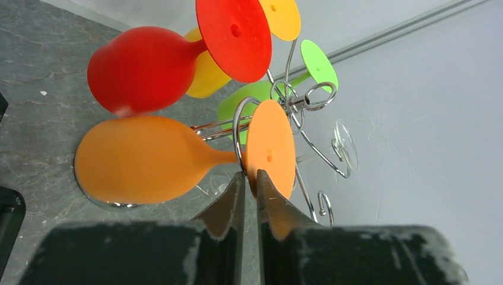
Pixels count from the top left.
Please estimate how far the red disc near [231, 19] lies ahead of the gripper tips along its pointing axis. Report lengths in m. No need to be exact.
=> Approximately 0.10 meters.
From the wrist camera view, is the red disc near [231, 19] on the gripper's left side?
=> Yep.
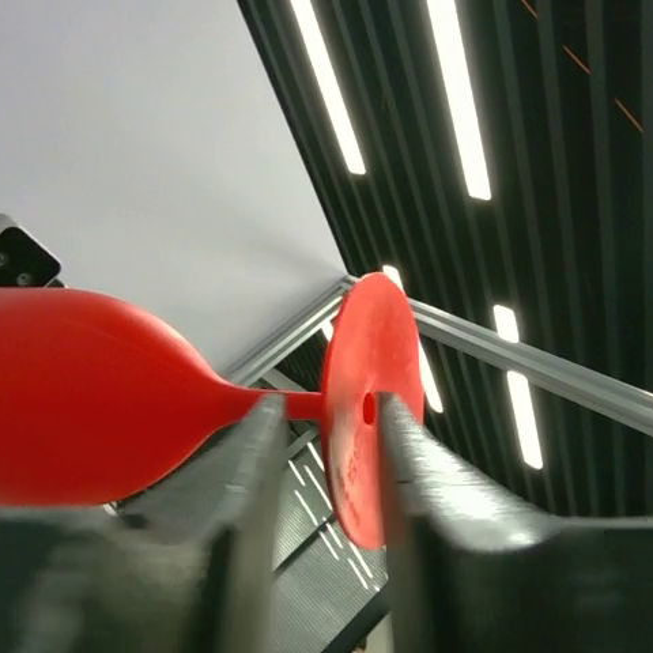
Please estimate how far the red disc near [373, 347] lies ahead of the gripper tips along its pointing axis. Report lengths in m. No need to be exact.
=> Approximately 0.01 meters.
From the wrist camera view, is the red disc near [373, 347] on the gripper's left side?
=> Nope.
